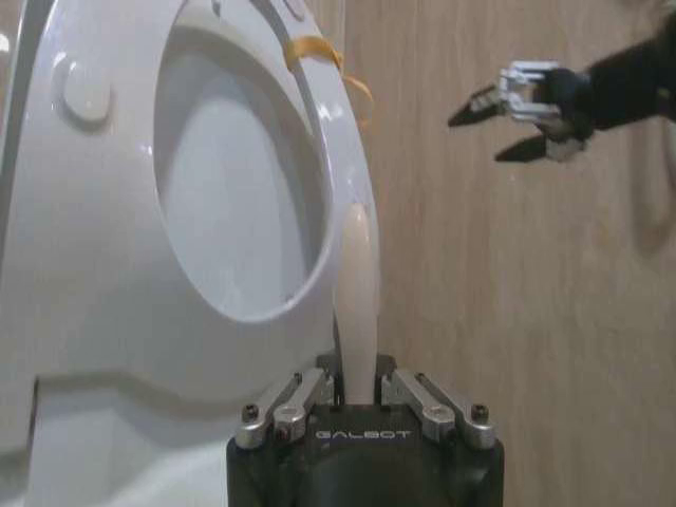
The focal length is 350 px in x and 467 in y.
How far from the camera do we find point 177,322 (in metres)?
0.304

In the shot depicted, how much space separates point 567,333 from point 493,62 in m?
0.424

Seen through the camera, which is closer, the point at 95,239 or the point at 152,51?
the point at 95,239

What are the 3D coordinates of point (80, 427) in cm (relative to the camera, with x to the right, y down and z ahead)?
(-21.4, 10.3, 28.0)

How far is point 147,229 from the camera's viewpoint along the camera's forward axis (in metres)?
0.280

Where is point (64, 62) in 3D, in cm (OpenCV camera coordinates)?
(-19.6, -10.5, 24.2)

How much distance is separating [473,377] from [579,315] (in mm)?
200

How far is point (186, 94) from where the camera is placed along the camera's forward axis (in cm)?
41.7

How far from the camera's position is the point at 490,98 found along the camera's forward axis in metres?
0.334

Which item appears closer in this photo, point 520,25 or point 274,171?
point 274,171

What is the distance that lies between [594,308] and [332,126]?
47.1 centimetres

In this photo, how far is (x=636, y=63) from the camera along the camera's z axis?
27.8cm

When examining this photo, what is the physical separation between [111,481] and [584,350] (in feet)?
2.123

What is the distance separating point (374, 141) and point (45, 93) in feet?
2.463

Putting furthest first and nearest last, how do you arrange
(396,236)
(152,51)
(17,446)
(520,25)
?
(396,236)
(520,25)
(152,51)
(17,446)

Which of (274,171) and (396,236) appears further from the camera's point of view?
(396,236)

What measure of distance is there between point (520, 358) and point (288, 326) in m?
0.452

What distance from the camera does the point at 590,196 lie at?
0.567 metres

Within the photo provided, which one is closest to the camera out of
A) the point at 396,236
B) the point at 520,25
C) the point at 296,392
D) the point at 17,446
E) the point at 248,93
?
the point at 296,392

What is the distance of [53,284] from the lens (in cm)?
24.8

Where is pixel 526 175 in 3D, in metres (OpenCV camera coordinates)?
(0.346, -0.117, 0.639)

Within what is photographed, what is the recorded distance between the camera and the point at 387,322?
0.824 meters

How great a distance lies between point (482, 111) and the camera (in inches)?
13.54
